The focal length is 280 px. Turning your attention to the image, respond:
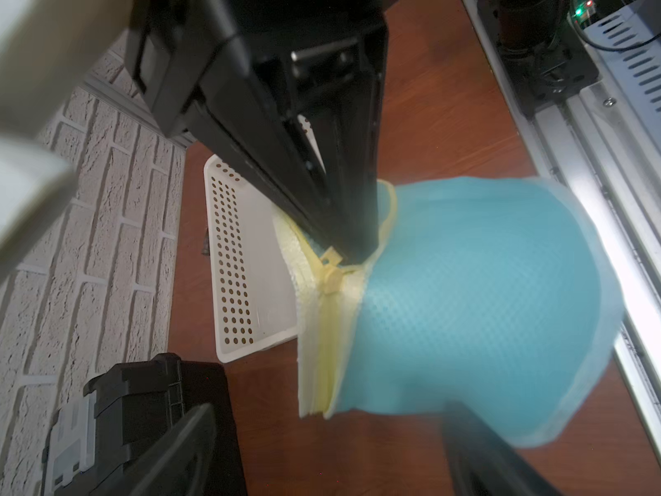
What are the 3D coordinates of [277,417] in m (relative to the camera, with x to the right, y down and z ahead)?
(-0.080, 0.238, 0.411)

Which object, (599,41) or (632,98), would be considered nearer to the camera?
(632,98)

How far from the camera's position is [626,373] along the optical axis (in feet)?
0.790

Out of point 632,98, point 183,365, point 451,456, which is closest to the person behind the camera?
point 451,456

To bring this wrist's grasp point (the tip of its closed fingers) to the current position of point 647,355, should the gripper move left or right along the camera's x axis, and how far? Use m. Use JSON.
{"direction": "right", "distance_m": 0.273}

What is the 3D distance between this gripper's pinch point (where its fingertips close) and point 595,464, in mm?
296

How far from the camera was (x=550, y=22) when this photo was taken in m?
0.311

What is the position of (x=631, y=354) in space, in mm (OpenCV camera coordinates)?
(266, 87, 243)

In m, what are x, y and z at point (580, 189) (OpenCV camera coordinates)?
(0.263, -0.057, 0.294)

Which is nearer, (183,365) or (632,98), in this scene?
(632,98)

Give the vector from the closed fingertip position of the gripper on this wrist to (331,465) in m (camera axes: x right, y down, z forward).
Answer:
(0.001, 0.207, 0.255)

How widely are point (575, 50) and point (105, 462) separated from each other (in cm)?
68.5

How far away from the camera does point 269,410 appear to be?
1.382 ft

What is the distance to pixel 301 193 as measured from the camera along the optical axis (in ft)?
0.340

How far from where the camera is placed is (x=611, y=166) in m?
0.287

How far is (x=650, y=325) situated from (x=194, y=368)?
1.769 ft

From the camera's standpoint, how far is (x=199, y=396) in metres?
0.416

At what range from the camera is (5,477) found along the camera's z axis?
40.8cm

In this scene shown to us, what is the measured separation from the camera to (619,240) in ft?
0.879

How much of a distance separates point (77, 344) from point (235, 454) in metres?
0.361

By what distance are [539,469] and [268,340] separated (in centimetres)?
30.6

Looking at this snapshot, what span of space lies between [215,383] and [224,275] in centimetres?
16.7

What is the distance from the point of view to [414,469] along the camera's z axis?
0.299 m

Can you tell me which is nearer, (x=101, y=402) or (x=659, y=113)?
(x=659, y=113)

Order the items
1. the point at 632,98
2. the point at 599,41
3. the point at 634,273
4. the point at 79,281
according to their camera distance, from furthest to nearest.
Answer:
the point at 79,281
the point at 599,41
the point at 632,98
the point at 634,273

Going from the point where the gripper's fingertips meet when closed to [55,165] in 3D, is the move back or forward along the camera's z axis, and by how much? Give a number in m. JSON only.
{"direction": "back", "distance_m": 0.026}

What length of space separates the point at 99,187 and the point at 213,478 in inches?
22.92
